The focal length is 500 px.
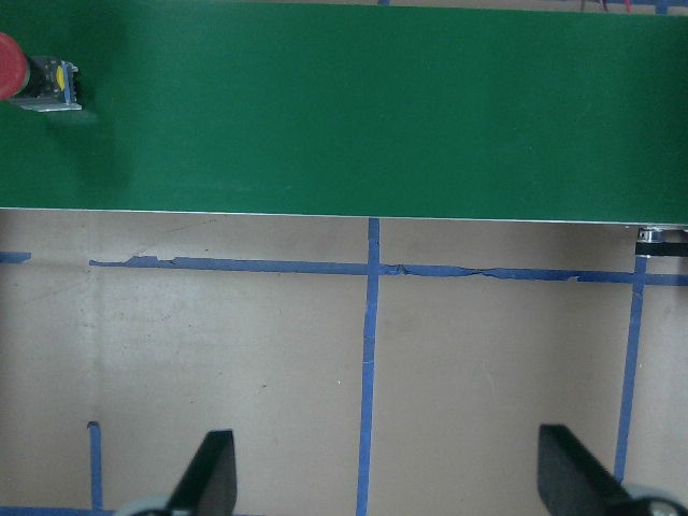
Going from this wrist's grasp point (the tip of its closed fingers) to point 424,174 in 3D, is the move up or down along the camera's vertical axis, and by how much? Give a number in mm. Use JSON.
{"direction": "up", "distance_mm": 118}

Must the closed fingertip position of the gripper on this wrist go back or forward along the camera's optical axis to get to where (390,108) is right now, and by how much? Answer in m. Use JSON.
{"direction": "forward", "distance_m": 0.199}

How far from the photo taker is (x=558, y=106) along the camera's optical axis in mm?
361

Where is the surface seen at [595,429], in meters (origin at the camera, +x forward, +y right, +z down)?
(0.458, 0.229, 0.158)

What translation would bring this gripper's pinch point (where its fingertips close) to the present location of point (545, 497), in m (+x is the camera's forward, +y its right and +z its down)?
(-0.021, 0.044, 0.009)

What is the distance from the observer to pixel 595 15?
354 mm

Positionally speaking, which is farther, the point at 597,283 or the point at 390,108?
the point at 597,283

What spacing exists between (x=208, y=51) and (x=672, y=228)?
362 millimetres

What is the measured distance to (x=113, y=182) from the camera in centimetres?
36.0

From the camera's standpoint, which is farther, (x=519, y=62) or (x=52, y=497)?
(x=52, y=497)

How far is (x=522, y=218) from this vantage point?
364 millimetres

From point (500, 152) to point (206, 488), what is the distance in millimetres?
313

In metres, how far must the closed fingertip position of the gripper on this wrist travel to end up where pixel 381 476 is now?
0.334

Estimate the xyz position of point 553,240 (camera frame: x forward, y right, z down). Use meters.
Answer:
(0.440, 0.182, -0.016)

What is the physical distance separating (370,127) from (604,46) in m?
0.178

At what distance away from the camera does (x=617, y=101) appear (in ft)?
1.186

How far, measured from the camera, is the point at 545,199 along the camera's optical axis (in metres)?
0.364

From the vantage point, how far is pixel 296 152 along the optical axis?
36.0cm

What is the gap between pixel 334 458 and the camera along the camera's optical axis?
459 millimetres

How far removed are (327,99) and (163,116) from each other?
0.118 meters

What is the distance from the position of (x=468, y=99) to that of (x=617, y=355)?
0.272m

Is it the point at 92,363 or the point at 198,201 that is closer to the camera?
the point at 198,201

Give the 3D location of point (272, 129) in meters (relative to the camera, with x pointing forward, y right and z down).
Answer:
(0.359, -0.053, -0.092)

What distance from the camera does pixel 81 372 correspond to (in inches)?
17.64

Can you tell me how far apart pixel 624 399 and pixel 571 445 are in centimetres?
39.0
